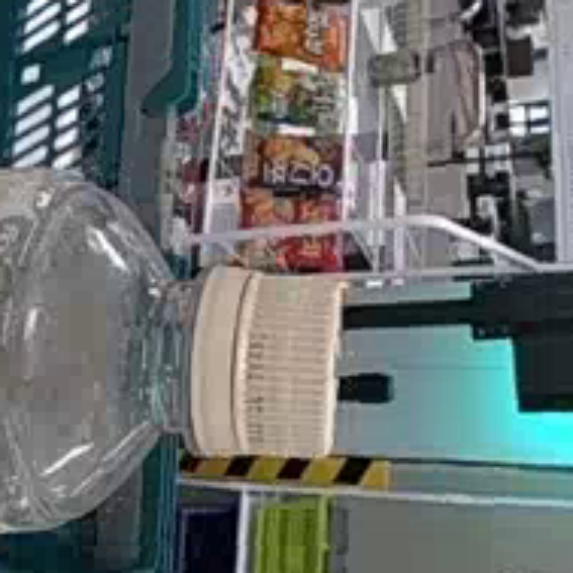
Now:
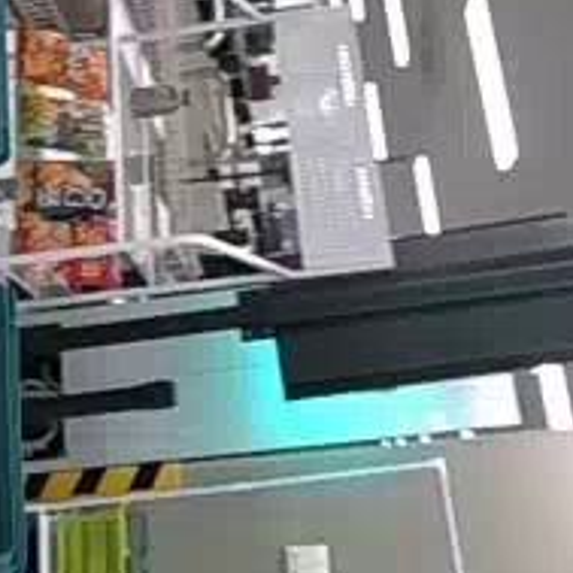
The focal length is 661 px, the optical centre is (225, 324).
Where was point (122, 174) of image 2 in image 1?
[352, 148]
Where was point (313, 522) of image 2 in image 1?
[541, 553]
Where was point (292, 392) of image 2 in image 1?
[528, 402]
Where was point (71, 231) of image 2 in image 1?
[294, 209]
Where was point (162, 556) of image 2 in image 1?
[362, 556]
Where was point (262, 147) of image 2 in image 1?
[517, 128]
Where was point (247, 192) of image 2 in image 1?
[494, 177]
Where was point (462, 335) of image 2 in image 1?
out of view
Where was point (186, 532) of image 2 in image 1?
[391, 536]
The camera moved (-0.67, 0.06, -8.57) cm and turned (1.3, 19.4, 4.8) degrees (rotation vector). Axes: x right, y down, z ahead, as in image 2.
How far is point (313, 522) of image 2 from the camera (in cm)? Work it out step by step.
In image 1: (541, 553)
Lens distortion: small
With the camera's turn undone = (541, 553) rotated by (-1.3, -19.4, -4.8) degrees = (314, 531)
Parallax in y = 531 − 522 = 9 px, too small to triangulate
Depth ≈ 204.3 cm
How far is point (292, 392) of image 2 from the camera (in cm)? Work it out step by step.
In image 1: (528, 402)
Lens distortion: small
With the camera's turn undone = (528, 402) rotated by (-1.3, -19.4, -4.8) degrees = (292, 395)
Parallax in y = 395 − 392 = 3 px, too small to triangulate
Depth ≈ 149.5 cm
